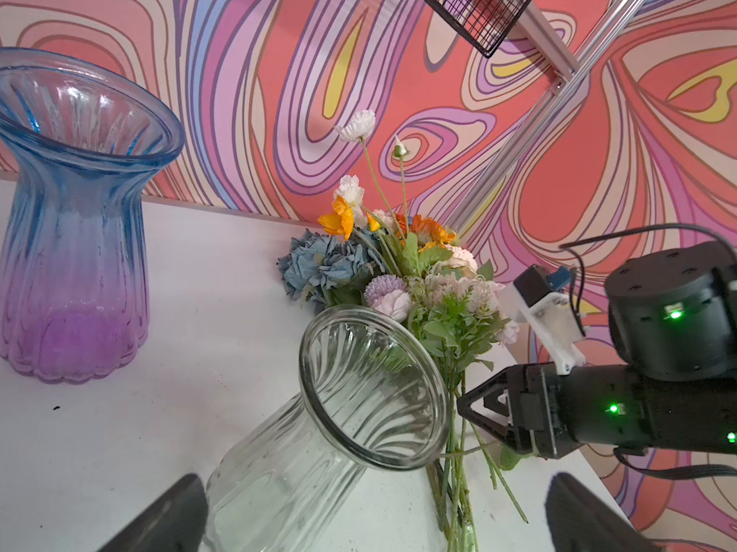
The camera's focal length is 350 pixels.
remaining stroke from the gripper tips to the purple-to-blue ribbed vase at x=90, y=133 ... 203 millimetres
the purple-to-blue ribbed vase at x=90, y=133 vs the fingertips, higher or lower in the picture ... higher
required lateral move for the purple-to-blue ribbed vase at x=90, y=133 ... left
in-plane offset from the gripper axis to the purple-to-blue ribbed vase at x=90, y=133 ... left by 192 millimetres, then up by 72 millimetres
